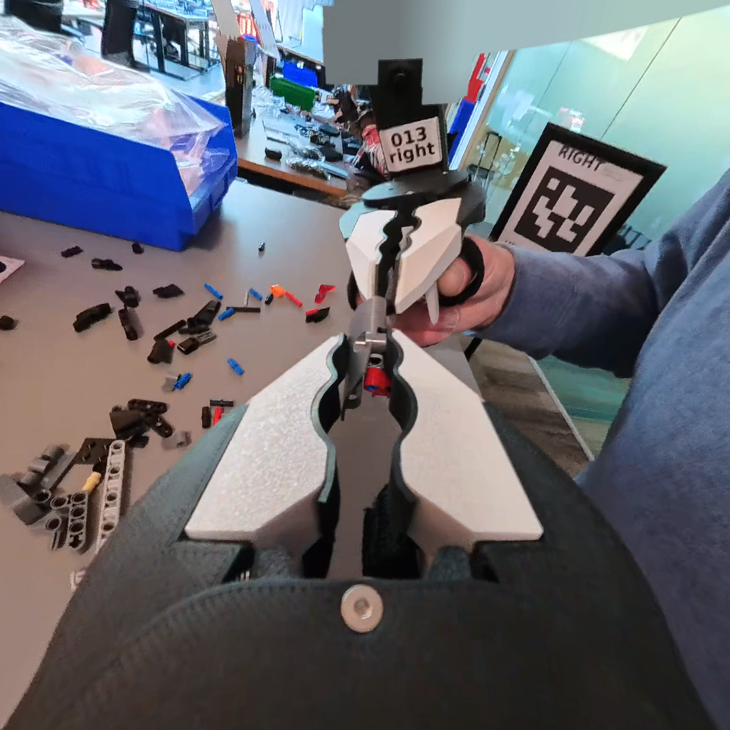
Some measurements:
- dist the spot at 521,392 to the spot at 216,435 (m)?
- 2.22 metres
- Out of the spot at 521,392 and the spot at 509,152, which is closer in?
- the spot at 521,392
- The spot at 216,435 vs the spot at 728,71, which is nearer the lens?
- the spot at 216,435
- Find the distance between the spot at 509,152 and the spot at 728,71. I need it in m.
- 1.88 metres
- Is distance camera to the spot at 176,218 smaller than 0.7 metres? Answer yes or no.
- yes
- Distance, the spot at 484,504 to the spot at 186,7 (m)?
- 6.88 metres
- Estimate the distance between the camera and the spot at 484,504. I need it in m.
- 0.07 metres
